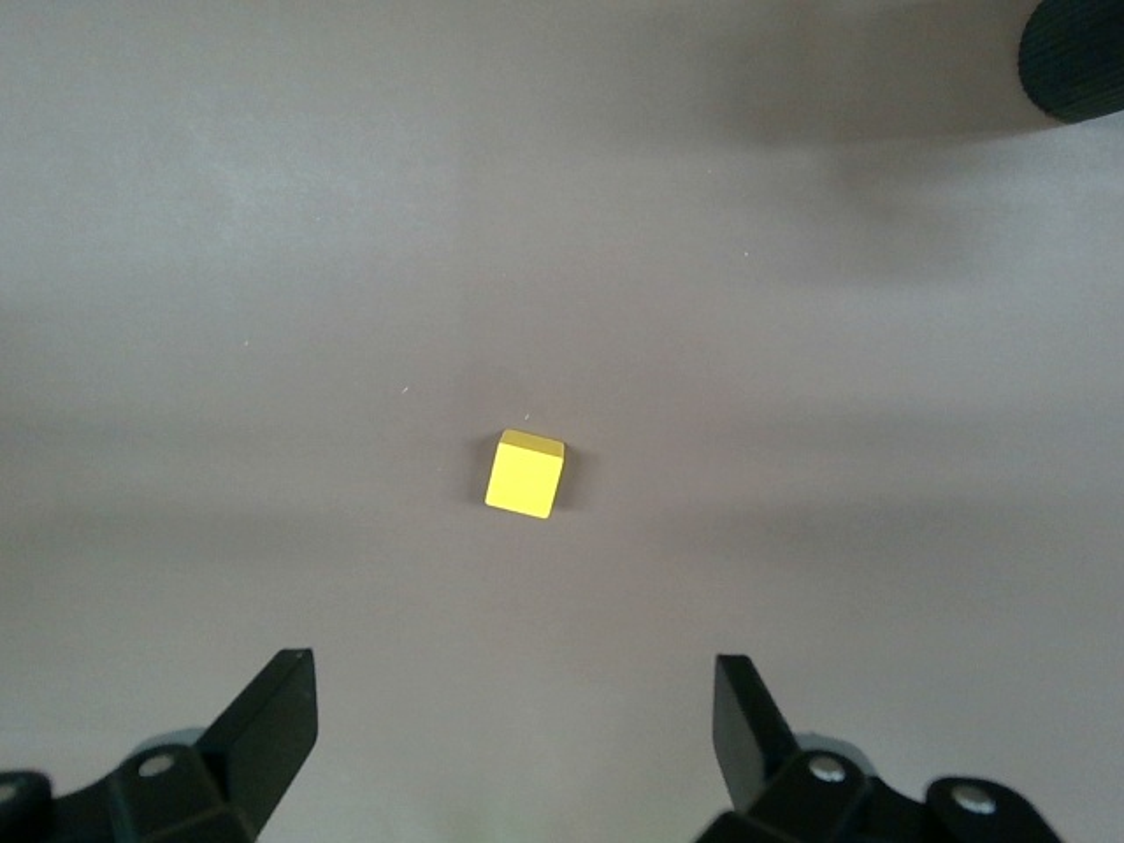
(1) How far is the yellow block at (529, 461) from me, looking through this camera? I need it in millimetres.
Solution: 506 mm
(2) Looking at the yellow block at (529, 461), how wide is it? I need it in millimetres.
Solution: 48 mm
